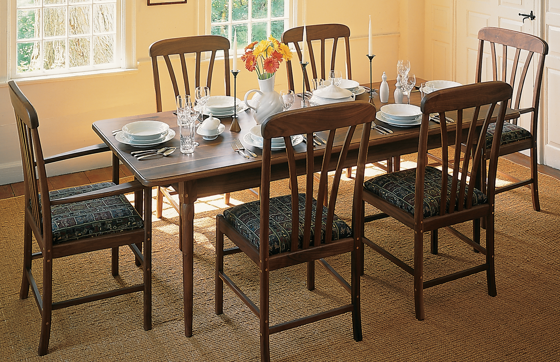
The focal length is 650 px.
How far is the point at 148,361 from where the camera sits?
8.64 ft

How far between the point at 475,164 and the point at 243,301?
118cm

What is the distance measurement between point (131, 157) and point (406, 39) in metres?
3.62

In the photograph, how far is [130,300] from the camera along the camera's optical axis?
121 inches

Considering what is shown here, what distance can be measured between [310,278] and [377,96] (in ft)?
3.86

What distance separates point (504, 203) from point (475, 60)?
5.25ft

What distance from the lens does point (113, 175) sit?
318 centimetres

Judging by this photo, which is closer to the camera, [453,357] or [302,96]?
[453,357]

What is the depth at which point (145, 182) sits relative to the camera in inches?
98.3

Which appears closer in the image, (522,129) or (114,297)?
(114,297)

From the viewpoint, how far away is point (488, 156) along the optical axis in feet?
13.5

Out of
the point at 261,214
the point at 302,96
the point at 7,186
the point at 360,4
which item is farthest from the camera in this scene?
the point at 360,4

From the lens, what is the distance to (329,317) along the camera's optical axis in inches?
104

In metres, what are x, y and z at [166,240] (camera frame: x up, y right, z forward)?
(-0.34, -0.64, 3.67)

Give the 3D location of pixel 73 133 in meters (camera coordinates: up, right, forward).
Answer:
(0.33, -1.46, 4.60)

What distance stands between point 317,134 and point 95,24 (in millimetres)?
2319

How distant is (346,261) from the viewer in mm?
3409

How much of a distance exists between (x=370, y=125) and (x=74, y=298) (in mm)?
1603

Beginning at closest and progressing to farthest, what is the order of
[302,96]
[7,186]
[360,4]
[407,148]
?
[407,148] → [302,96] → [7,186] → [360,4]

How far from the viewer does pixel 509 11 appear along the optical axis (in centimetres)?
482

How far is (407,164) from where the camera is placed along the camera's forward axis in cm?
483

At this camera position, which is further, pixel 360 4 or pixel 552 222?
pixel 360 4

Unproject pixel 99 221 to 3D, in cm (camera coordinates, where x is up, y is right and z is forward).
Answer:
(-17, -74, 266)
